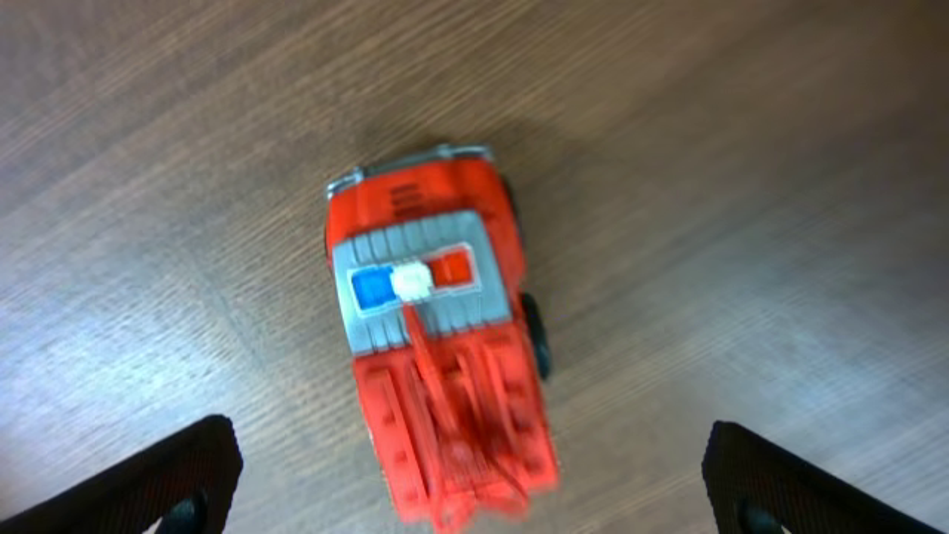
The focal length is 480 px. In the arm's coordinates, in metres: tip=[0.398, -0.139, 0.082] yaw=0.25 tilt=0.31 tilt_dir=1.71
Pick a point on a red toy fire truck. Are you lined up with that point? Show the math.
Red toy fire truck: pixel (442, 325)
Where the gripper would land: (466, 392)
Offset right in the image: about -0.006 m
Offset up in the image: about 0.017 m
Image right, in the arm's axes = (cos(yaw), sin(yaw)) = (cos(0.25), sin(0.25)) = (0.969, 0.247)
Image up, in the arm's axes = (-sin(yaw), cos(yaw)) = (-0.247, 0.969)
Move = offset right * image right + offset up * image up = -0.006 * (0.969, 0.247) + 0.017 * (-0.247, 0.969) = (-0.010, 0.015) m
Goal = tip + move = (0.398, -0.139) + (-0.010, 0.015) = (0.388, -0.124) m
Length of the move = sqrt((-0.010)^2 + 0.015^2) = 0.018 m
Lined up (within 0.02 m)? 0.018 < 0.02, so yes
